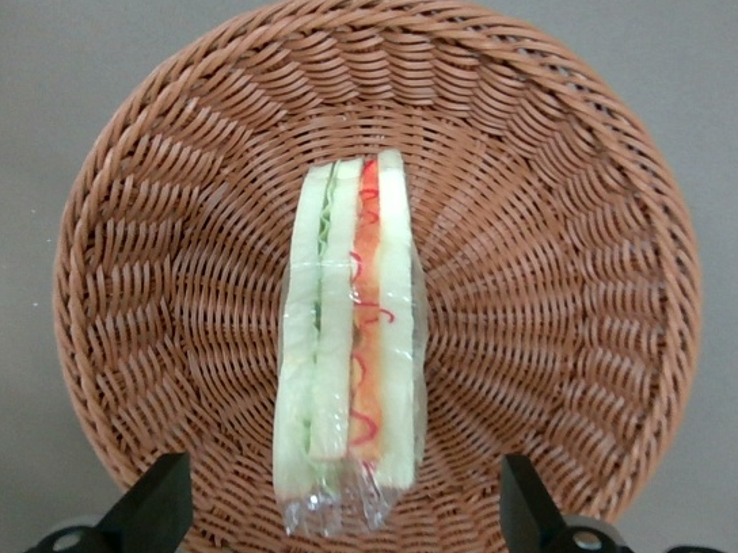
- Out of pixel (410,232) and pixel (596,342), which is closer in?
- pixel (410,232)
- So how far away from us is pixel (551,91) in this picture? A rough figure will do.
- 0.22 meters
- Does pixel (91,29) appear deeper in the image than pixel (285,354)?
- yes
